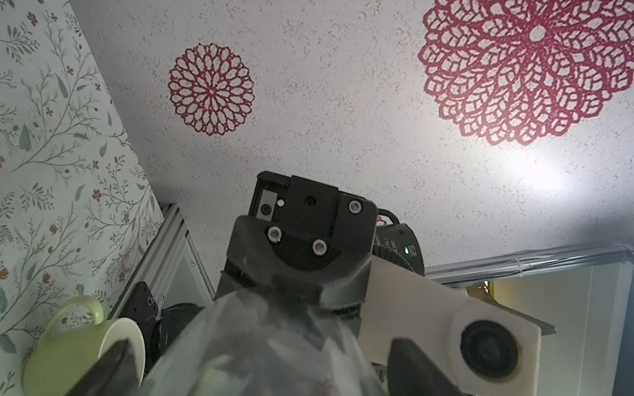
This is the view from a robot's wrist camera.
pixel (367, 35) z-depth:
0.593 metres
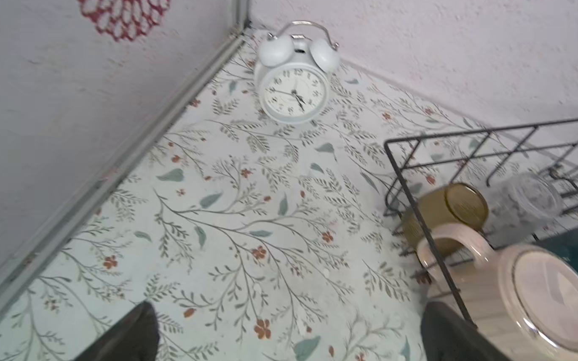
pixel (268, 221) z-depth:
0.365 metres
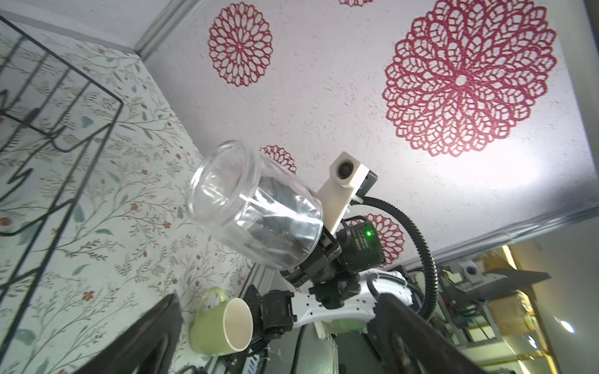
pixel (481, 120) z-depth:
0.562 metres
